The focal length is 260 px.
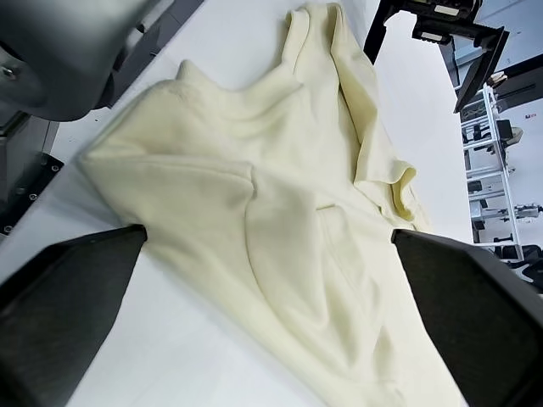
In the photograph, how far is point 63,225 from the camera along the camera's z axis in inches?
3.47

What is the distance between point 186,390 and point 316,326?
7.0 centimetres

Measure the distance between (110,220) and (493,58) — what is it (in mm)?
342

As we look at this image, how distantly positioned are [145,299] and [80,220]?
38mm

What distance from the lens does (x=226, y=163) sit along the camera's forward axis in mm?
113

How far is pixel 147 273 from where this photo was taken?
10.1cm

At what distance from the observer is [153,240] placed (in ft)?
0.33

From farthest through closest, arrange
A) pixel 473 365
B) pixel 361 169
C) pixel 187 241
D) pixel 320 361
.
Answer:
pixel 361 169
pixel 320 361
pixel 187 241
pixel 473 365

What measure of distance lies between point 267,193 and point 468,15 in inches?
10.99

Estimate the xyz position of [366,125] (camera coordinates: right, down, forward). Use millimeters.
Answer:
(90, -87, 242)

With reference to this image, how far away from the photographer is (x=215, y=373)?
4.57 inches

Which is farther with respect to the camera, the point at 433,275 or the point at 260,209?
the point at 260,209

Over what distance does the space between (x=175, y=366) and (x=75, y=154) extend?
0.09m

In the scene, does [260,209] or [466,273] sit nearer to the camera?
[466,273]

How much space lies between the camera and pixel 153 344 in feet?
0.33

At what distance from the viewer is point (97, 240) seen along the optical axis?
0.07 m

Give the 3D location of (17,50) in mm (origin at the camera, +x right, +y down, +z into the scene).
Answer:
(-94, -62, 92)

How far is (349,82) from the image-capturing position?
236mm

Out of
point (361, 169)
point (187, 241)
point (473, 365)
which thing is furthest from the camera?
point (361, 169)

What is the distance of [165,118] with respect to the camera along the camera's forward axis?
106mm

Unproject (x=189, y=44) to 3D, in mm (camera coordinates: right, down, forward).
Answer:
(-43, -91, 135)

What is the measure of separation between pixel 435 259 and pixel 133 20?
0.507ft

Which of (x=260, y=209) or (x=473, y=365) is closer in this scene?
(x=473, y=365)
